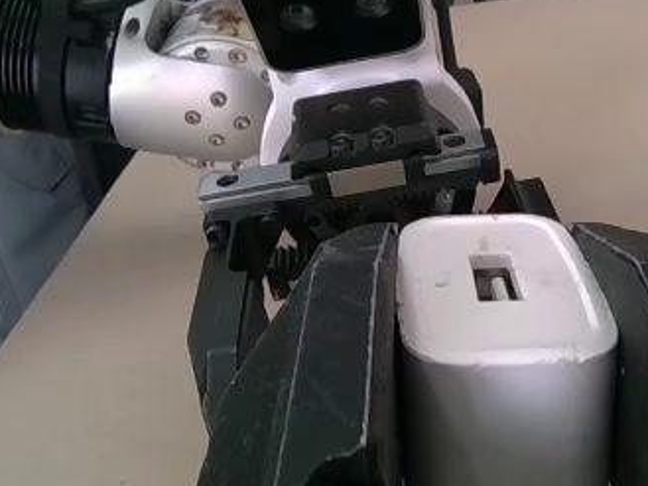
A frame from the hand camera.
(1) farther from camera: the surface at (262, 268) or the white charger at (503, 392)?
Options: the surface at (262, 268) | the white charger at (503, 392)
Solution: the surface at (262, 268)
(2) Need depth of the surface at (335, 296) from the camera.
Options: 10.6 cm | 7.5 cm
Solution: 7.5 cm
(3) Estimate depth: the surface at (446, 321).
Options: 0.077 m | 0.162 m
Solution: 0.077 m
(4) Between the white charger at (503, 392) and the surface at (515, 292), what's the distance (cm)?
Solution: 1.4 cm.
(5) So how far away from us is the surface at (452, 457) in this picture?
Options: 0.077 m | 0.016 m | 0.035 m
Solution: 0.077 m
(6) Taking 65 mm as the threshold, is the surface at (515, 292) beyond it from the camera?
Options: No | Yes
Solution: Yes
